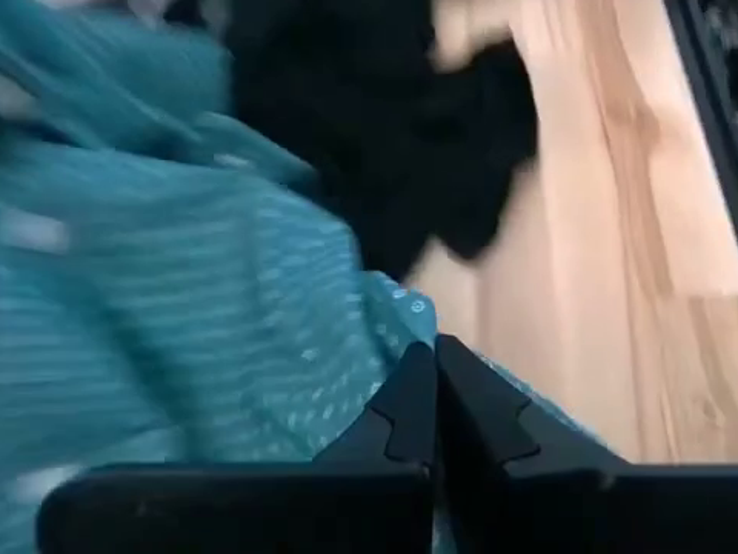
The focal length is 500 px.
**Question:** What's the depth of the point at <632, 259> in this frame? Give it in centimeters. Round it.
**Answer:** Maybe 27 centimeters.

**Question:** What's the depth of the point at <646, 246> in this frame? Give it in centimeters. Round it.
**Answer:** Maybe 27 centimeters.

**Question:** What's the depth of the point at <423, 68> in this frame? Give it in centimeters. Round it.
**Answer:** Maybe 35 centimeters.

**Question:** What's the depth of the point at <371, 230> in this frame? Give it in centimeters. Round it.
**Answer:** Maybe 30 centimeters.

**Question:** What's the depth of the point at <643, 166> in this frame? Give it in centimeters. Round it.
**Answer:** Maybe 29 centimeters.

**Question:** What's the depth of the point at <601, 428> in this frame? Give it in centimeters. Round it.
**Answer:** Maybe 23 centimeters.

